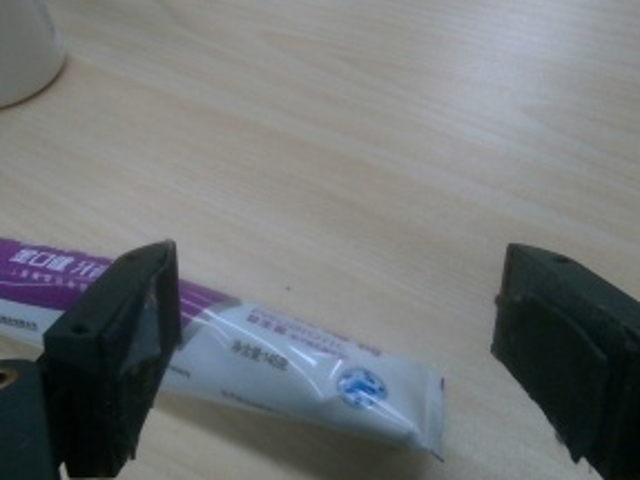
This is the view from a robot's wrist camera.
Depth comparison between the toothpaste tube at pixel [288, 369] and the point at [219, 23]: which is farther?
The point at [219, 23] is further away.
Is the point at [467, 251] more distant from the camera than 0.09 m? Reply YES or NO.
YES.
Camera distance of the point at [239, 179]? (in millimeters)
Around 210 mm.
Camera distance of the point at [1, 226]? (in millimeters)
It's 200 mm away.
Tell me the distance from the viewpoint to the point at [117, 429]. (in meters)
It's roughly 0.065 m from the lens.
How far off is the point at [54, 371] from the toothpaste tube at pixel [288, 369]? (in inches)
Roughly 2.9 in in a straight line.
